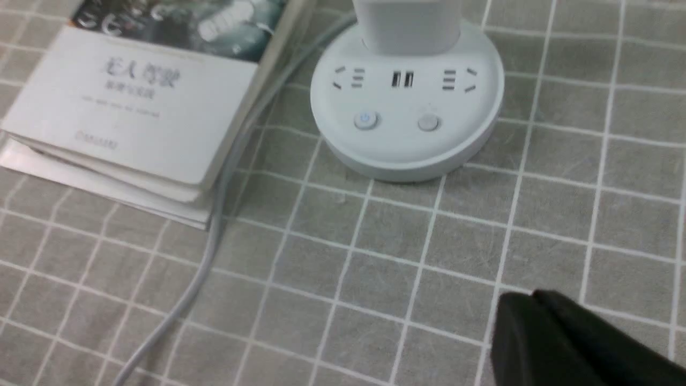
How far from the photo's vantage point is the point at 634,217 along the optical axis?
1.004 ft

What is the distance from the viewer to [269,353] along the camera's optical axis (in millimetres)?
316

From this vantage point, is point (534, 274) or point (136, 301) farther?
point (136, 301)

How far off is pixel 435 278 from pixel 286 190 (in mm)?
124

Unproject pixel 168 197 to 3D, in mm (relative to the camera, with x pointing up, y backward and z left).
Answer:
(3, -342, 129)

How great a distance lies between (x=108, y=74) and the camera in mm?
382

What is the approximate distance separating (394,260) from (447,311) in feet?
0.155

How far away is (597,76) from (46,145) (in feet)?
1.352

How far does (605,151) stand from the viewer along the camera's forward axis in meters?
0.325

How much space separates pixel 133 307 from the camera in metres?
0.343

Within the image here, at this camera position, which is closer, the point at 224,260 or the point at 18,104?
the point at 224,260

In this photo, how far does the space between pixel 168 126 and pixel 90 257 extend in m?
0.115

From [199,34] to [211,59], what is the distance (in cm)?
3.0

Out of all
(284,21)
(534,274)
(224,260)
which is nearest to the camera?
(534,274)

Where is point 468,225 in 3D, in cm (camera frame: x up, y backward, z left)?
(-1.6, -32.4, -7.7)

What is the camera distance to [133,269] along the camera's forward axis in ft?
1.160

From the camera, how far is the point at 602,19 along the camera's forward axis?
364mm

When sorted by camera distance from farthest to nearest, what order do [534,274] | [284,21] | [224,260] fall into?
[284,21] > [224,260] > [534,274]

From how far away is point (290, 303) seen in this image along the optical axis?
0.325m

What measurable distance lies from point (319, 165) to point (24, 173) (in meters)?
0.248

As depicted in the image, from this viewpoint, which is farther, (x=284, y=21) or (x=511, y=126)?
(x=284, y=21)

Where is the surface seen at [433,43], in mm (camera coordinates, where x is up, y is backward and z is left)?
(108, -331, -54)

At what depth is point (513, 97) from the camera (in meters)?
0.352
